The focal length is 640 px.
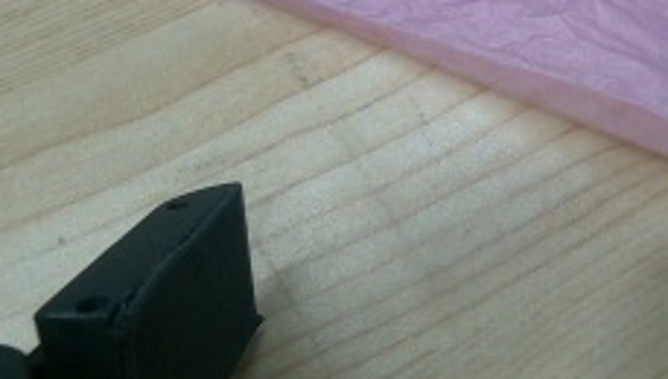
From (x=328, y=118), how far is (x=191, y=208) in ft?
0.14

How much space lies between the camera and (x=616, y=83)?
0.381 ft

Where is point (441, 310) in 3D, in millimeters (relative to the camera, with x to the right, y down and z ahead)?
(17, 20, 100)

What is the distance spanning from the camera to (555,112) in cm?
11.5

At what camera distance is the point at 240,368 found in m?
0.10

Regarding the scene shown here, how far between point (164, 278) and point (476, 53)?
0.08 meters

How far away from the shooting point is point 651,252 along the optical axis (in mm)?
99

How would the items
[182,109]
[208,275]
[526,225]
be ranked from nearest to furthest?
1. [208,275]
2. [526,225]
3. [182,109]

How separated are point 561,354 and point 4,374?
7.3 centimetres

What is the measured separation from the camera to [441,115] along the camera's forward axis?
0.12 m

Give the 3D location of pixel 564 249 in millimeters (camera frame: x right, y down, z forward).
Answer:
(39, 10, 102)

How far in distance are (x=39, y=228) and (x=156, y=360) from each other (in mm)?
60

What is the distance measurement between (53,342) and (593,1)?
0.12m

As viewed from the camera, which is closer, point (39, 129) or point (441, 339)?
point (441, 339)

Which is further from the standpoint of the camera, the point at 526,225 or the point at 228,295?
the point at 526,225

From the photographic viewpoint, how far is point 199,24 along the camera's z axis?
0.14m

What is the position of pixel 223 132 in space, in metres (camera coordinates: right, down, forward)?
(-0.020, -0.010, 0.123)

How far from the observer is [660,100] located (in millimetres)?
113

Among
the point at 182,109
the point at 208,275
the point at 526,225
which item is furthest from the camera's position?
the point at 182,109

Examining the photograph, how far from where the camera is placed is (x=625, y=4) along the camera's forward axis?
125mm

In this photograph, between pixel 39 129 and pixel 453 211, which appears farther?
pixel 39 129

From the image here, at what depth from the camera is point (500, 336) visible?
0.10 meters

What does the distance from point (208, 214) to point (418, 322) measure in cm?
3.8
